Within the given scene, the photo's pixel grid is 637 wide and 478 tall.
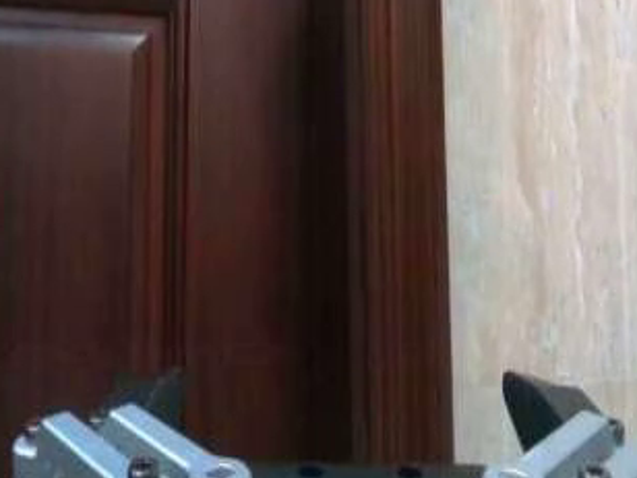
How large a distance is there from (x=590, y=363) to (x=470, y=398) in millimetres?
112

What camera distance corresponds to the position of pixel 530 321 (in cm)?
55.0

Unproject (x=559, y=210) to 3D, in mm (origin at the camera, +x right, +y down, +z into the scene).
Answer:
(202, -19, 563)

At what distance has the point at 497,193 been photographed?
1.797ft

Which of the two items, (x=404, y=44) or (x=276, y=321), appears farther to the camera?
(x=276, y=321)

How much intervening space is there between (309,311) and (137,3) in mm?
250

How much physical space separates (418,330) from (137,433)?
0.37 m

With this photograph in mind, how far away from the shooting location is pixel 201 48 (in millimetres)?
583

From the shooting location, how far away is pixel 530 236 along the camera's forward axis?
55.4 cm

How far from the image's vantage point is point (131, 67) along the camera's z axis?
22.32 inches

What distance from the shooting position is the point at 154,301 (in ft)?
1.86

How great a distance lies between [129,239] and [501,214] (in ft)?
1.01

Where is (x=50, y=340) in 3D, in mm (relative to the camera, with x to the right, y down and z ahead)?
(-215, 60, 546)

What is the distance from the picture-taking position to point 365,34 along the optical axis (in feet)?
1.69

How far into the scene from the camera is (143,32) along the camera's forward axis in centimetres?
57.1

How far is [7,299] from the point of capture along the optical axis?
53.8cm

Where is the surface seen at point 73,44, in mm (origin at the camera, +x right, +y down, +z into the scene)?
(-205, -123, 555)

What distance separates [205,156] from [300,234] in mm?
98

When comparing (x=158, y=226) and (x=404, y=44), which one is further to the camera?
(x=158, y=226)

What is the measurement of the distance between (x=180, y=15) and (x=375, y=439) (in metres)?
0.31
